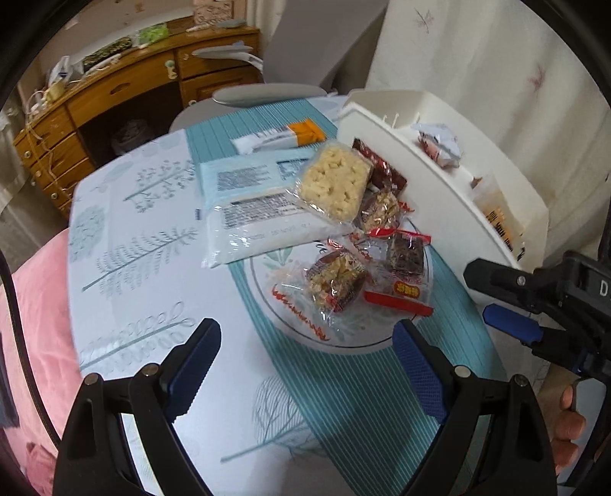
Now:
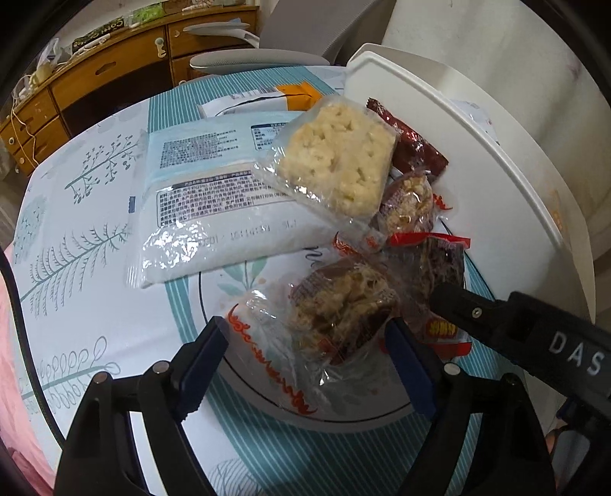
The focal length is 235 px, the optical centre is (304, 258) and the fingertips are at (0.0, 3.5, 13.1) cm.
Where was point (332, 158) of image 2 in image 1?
[329, 187]
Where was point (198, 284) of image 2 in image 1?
[250, 263]
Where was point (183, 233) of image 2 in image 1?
[241, 232]
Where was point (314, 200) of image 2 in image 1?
[320, 211]
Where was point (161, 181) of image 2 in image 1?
[222, 200]
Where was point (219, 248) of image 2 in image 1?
[264, 241]
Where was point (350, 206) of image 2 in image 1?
[341, 214]
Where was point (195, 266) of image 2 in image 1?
[249, 252]
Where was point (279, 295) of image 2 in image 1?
[301, 269]
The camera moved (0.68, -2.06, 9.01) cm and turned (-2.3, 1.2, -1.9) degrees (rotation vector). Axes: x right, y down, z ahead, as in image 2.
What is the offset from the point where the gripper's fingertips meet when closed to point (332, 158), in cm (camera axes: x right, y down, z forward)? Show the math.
Match in image 1: (329, 187)
Lens distortion: small
Corrected for the turn = (329, 187) rotated by (2.3, -1.2, 1.9) degrees = (327, 178)
Shift in y = 178 - 158 = 20 px
Pixels from centre = 178 - 258 = -80 px
Depth = (focal length * move down - pixels from centre * move ahead) / shift = (235 * (-2.06) - (-80) * 9.01) / 20 = (-484.1 - (-720.8)) / 20 = 236.7 / 20 = 11.8 cm
Right of the camera ~ 1.5 cm
Down from the camera ~ -5.4 cm
Offset = (right, down, depth) - fingertips = (1.5, -5.4, 11.8) - (0.0, 3.5, 13.1) = (1.5, -8.9, -1.3) cm
Between the fingers? no
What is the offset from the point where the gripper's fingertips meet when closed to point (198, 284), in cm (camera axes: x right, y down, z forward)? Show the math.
Match in image 1: (250, 263)
Lens distortion: too large to triangulate
Depth by eye ~ 12.7 cm
Right of the camera ~ -6.2 cm
Down from the camera ~ 1.5 cm
Offset = (right, down, depth) - fingertips = (-6.2, 1.5, 12.7) - (0.0, 3.5, 13.1) = (-6.2, -2.0, -0.4) cm
Between the fingers? no
